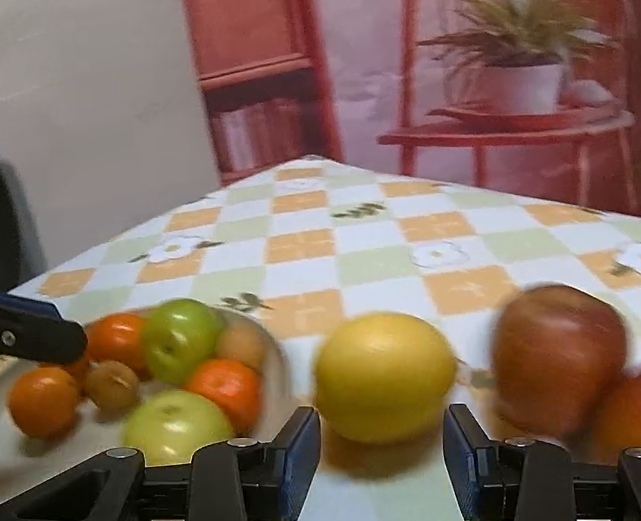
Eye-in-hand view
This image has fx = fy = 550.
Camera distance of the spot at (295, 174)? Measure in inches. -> about 25.6 in
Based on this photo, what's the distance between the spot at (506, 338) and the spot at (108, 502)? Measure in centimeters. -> about 17.2 cm
